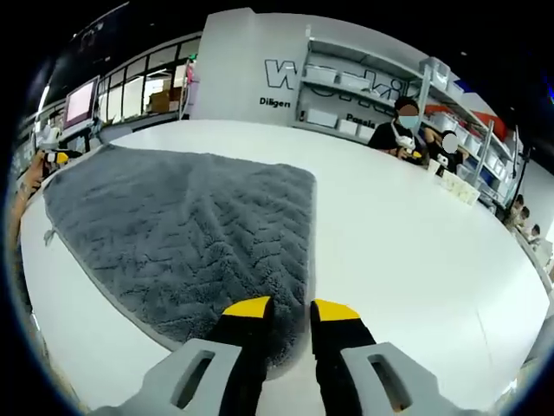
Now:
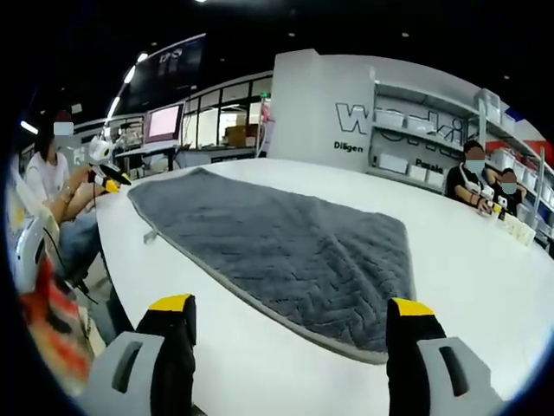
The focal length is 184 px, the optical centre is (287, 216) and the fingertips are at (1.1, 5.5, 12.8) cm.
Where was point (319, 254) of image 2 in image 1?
[185, 225]
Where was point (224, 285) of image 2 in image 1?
[89, 279]
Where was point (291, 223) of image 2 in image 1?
[168, 188]
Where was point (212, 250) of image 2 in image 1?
[85, 238]
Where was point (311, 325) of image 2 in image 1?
[154, 324]
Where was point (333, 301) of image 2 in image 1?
[186, 291]
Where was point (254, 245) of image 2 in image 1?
[120, 224]
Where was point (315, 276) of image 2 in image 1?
[170, 255]
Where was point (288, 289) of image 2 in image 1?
[137, 277]
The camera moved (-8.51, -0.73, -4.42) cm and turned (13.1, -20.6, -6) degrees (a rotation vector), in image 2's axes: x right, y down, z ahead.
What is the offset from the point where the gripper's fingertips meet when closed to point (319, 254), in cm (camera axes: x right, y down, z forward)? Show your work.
Match in image 1: (185, 225)
Lens distortion: too large to triangulate
Depth: about 23.0 cm
Right of the camera = (x - centre x) * depth / focal length = (319 - 287) * 23.0 / 184 = 4.0 cm
Down from the camera = (y - centre y) * depth / focal length = (254 - 216) * 23.0 / 184 = 4.8 cm
From the fingertips = (right, down, depth) - fingertips = (4.0, 4.8, 23.0) - (1.1, 5.5, 12.8) = (2.9, -0.7, 10.2) cm
Between the fingers? no
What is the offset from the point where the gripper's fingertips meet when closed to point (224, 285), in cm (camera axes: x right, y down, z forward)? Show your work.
Match in image 1: (89, 279)
Lens distortion: too large to triangulate
Depth: about 17.6 cm
Right of the camera: about -6.6 cm
Down from the camera: about 7.3 cm
From the fingertips = (right, down, depth) - fingertips = (-6.6, 7.3, 17.6) - (1.1, 5.5, 12.8) = (-7.7, 1.8, 4.8) cm
Between the fingers? no
